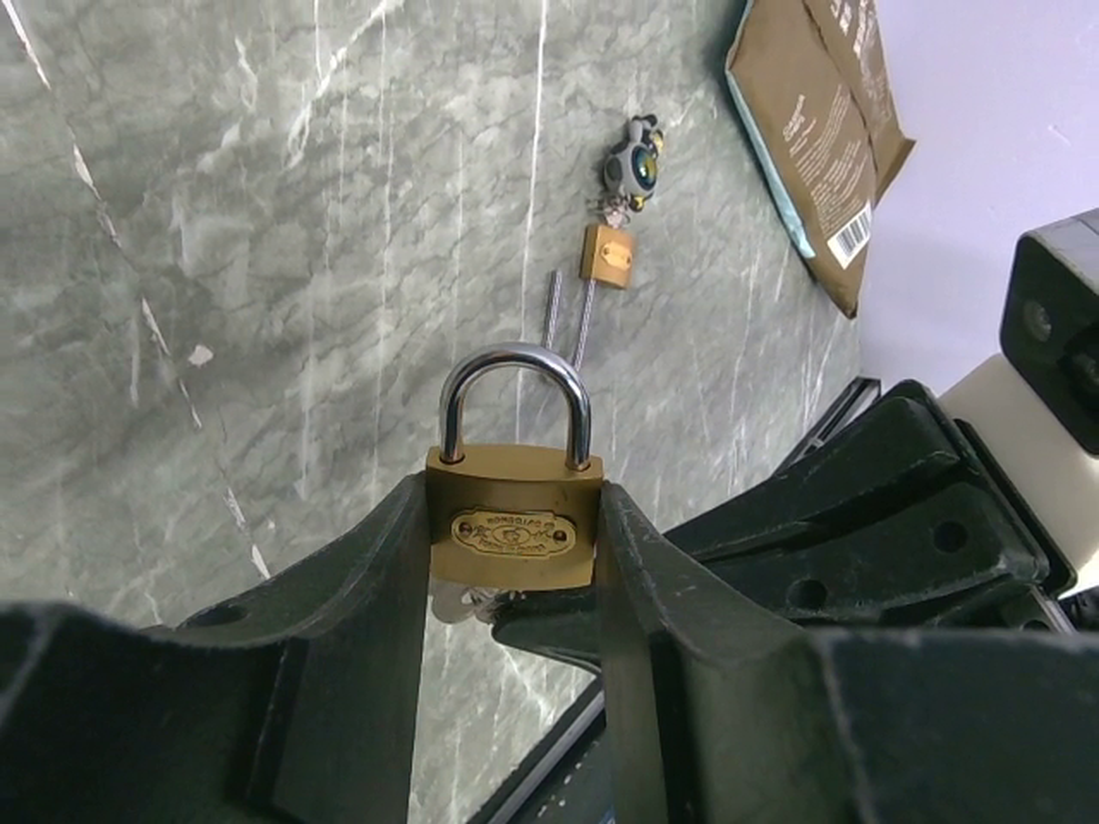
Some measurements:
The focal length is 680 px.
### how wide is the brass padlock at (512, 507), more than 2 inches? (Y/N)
N

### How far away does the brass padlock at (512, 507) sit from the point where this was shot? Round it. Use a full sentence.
Relative to the camera, the brass padlock at (512, 507) sits at a depth of 5 inches.

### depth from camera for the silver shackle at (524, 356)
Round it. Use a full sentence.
Measured from the camera, the silver shackle at (524, 356) is 5 inches away.

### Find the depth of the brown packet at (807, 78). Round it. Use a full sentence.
From where the picture was taken, the brown packet at (807, 78) is about 17 inches away.

